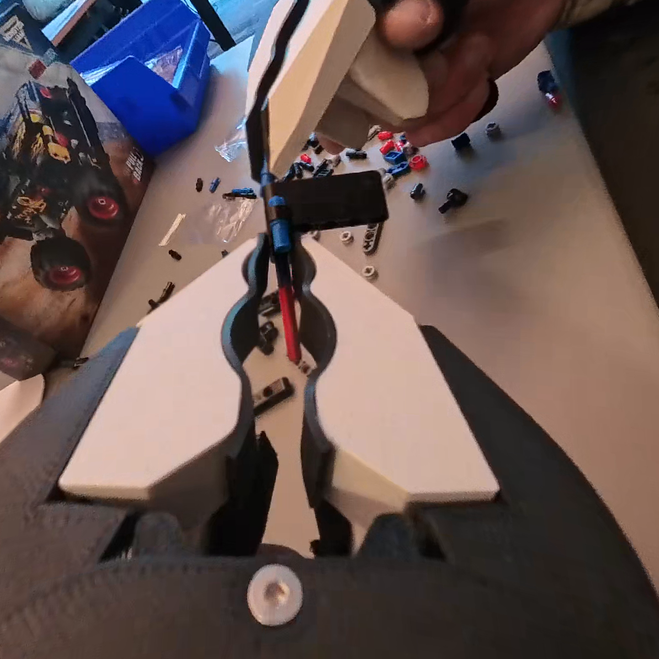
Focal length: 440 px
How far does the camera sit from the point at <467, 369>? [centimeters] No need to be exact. 9 centimeters.
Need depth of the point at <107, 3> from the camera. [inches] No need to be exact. 88 inches.
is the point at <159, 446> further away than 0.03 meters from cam Yes.
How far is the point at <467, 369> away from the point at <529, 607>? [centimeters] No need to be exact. 4 centimeters.
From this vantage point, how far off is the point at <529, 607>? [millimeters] 55 millimeters.
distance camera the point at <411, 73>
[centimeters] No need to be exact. 17 centimeters.
